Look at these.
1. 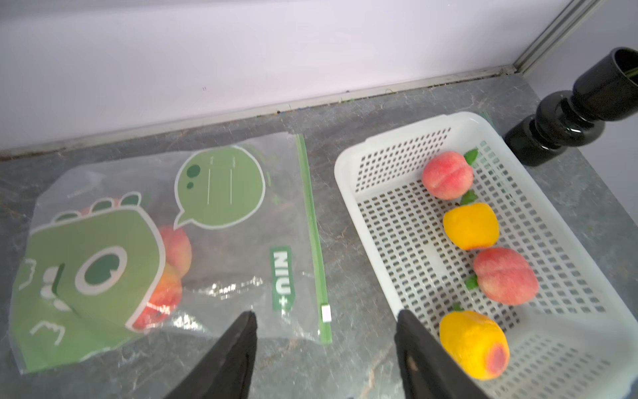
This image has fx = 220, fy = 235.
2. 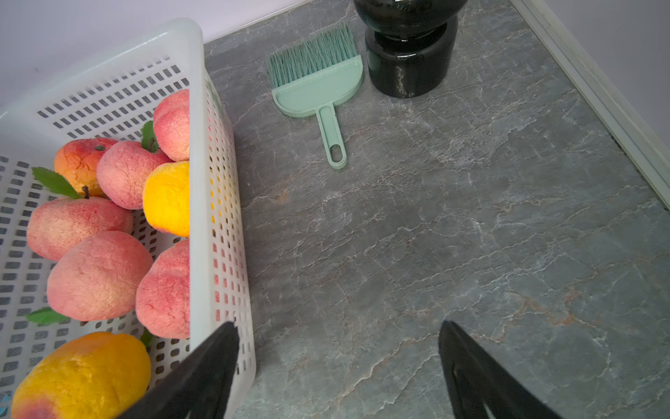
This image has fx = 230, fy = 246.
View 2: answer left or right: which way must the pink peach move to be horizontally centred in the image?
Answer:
right
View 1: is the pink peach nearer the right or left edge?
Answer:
right
